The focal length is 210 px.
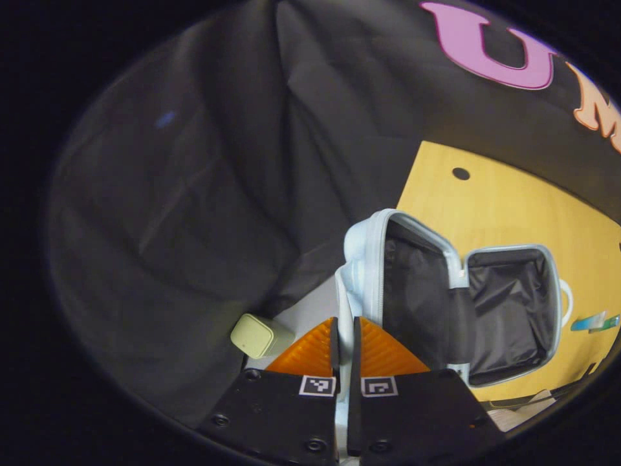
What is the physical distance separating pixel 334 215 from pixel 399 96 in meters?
0.614

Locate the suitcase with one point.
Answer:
(454, 310)

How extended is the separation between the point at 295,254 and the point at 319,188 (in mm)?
320

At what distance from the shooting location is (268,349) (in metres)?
0.751

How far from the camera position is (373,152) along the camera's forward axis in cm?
65.4

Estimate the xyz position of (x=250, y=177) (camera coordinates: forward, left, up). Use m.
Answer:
(0.509, 0.162, 0.161)

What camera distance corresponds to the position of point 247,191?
1.710 ft

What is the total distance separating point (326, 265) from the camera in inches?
40.17

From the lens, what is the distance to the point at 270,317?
3.250 feet

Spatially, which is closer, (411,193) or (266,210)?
(411,193)

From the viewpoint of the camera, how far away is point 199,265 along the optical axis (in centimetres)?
45.9

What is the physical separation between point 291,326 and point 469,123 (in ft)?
4.006

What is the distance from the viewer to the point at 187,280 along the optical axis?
1.424ft

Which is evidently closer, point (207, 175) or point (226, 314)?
point (207, 175)

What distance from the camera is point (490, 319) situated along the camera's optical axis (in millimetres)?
231

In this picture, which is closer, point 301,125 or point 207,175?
point 207,175

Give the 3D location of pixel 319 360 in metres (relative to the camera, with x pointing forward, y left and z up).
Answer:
(0.084, -0.001, -0.070)

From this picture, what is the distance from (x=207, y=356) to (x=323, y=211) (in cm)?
82.9
